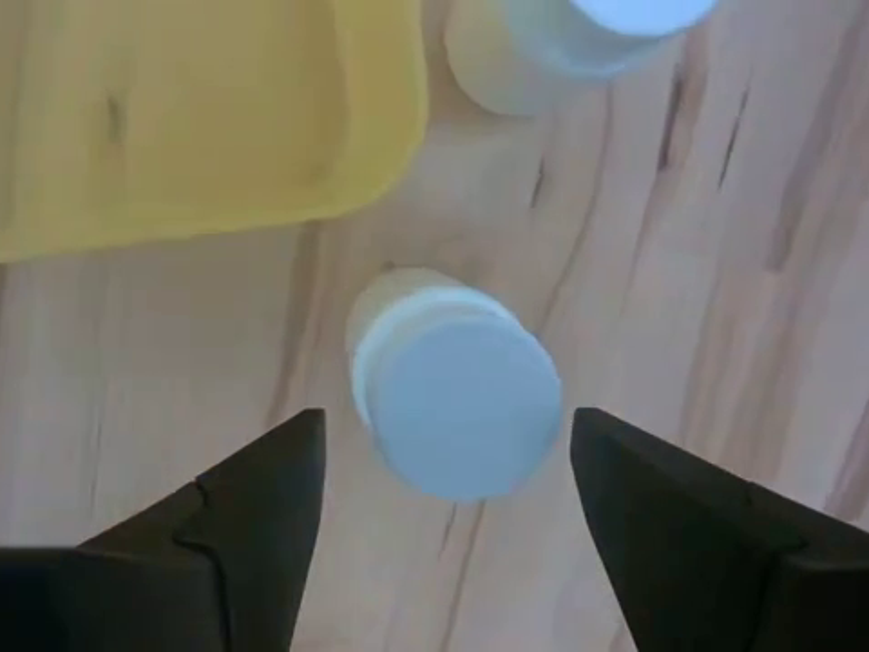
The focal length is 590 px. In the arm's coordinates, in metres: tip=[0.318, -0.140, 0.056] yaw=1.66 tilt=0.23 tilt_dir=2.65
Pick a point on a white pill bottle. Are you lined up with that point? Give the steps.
White pill bottle: at (531, 47)
Where the gripper would land: (453, 428)
Offset right in the picture ~ 0.016 m
Offset up in the picture ~ 0.072 m
Picture right, in the arm's axes = (cos(yaw), sin(yaw)) = (cos(1.66), sin(1.66)) = (-0.089, 0.996)
Picture up, in the arm's axes = (-sin(yaw), cos(yaw)) = (-0.996, -0.089)
Move = offset right * picture right + offset up * picture up = 0.016 * (-0.089, 0.996) + 0.072 * (-0.996, -0.089) = (-0.073, 0.010) m
Goal = tip + move = (0.318, -0.140) + (-0.073, 0.010) = (0.245, -0.130) m
Length of the move = sqrt((-0.073)**2 + 0.010**2) = 0.074 m
Lined up (within 0.02 m)? 0.074 >= 0.02, so no
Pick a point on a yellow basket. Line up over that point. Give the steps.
Yellow basket: at (214, 115)
Where the gripper would land: (453, 428)
Offset right in the picture ~ -0.051 m
Offset up in the picture ~ 0.067 m
Picture right, in the arm's axes = (cos(yaw), sin(yaw)) = (cos(1.66), sin(1.66)) = (-0.089, 0.996)
Picture up, in the arm's axes = (-sin(yaw), cos(yaw)) = (-0.996, -0.089)
Move = offset right * picture right + offset up * picture up = -0.051 * (-0.089, 0.996) + 0.067 * (-0.996, -0.089) = (-0.062, -0.057) m
Goal = tip + move = (0.318, -0.140) + (-0.062, -0.057) = (0.256, -0.197) m
Length of the move = sqrt((-0.062)**2 + (-0.057)**2) = 0.084 m
Lined up before moving (within 0.02 m)? 0.084 >= 0.02, so no
